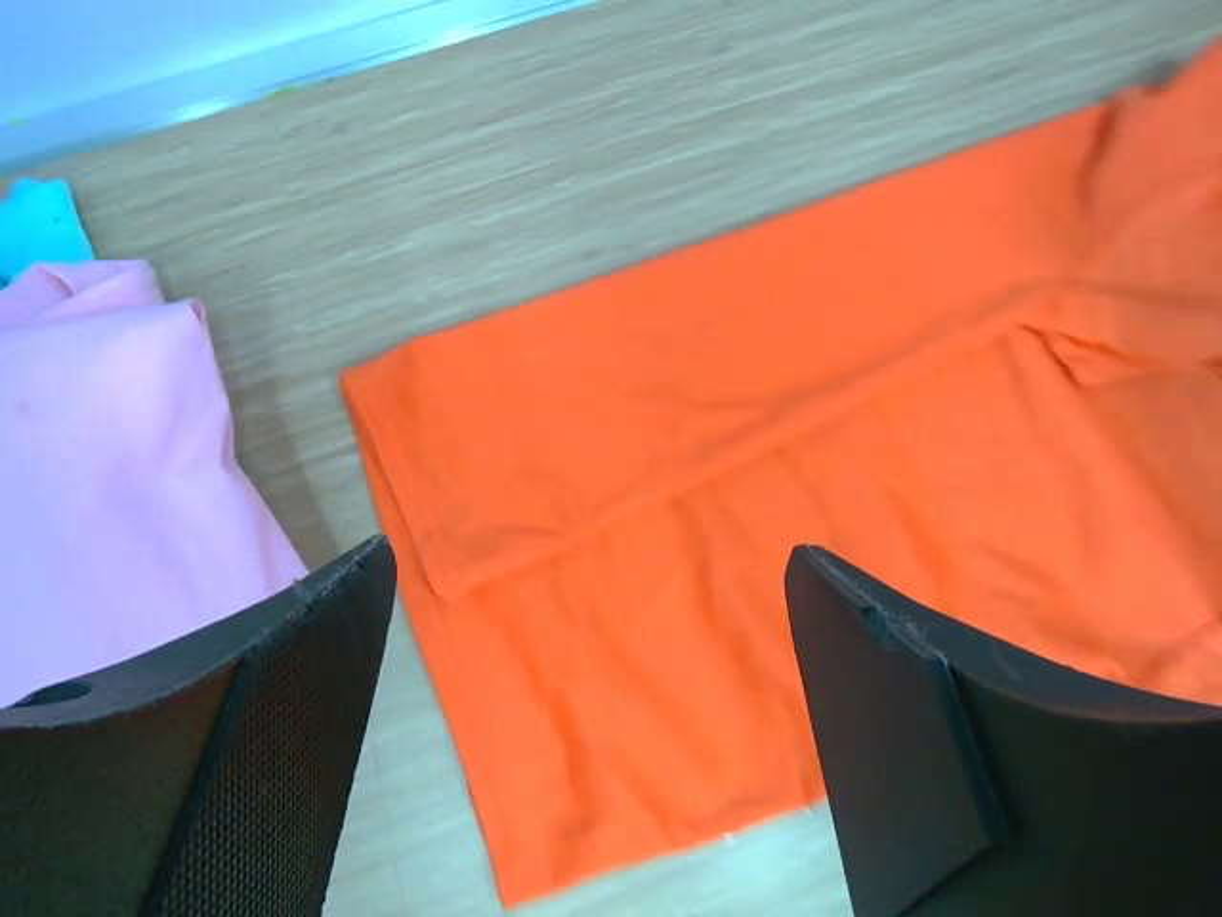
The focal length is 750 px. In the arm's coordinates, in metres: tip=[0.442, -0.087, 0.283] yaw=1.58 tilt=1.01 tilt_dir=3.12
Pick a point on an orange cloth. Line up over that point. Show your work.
Orange cloth: pixel (940, 373)
Spot straight below the gripper: (575, 560)
Offset right in the picture ≈ 0.214 m
Offset up in the picture ≈ 0.109 m
Picture right, in the arm's axes = (cos(yaw), sin(yaw)) = (cos(1.58), sin(1.58)) = (-0.009, 1.000)
Picture up, in the arm's axes = (-sin(yaw), cos(yaw)) = (-1.000, -0.009)
Move = offset right × picture right + offset up × picture up = 0.214 × (-0.009, 1.000) + 0.109 × (-1.000, -0.009) = (-0.111, 0.213) m
Goal = tip + move = (0.442, -0.087) + (-0.111, 0.213) = (0.331, 0.126) m
Distance to move = √((-0.111)² + 0.213²) = 0.240 m
Lined up already (within 0.02 m)? 0.240 ≥ 0.02, so no
